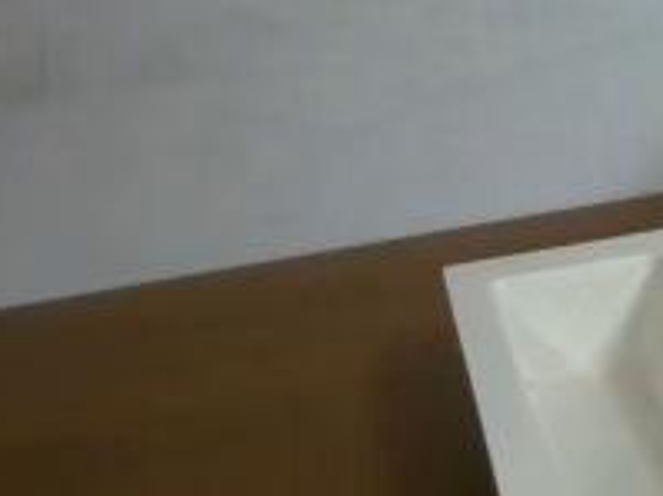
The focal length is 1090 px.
Question: What's the depth to the surface at (14, 68)?
Answer: It's roughly 58.0 cm from the lens.

Question: Is the surface at (328, 324) less than 36 cm from the camera? (yes/no)
Answer: No

Question: At what distance from the camera does the surface at (221, 331) appear?
Answer: Close to 55.0 cm.

Question: how much further back is the surface at (294, 98) compared to the surface at (321, 454)
Answer: It's 15.4 cm farther away.

Question: What depth would a depth sensor at the camera report for the surface at (481, 351)?
Answer: The depth is 39.5 cm.

Question: Next, the distance between the surface at (221, 331) and the surface at (328, 324).
Answer: Roughly 5.6 cm in a straight line.

Question: How far does the surface at (294, 98) sit from the surface at (481, 351)?
Answer: Best guess: 23.5 cm.

Question: Please verify whether the lens is less than 30 cm from the surface at (164, 58). (yes/no)
Answer: No

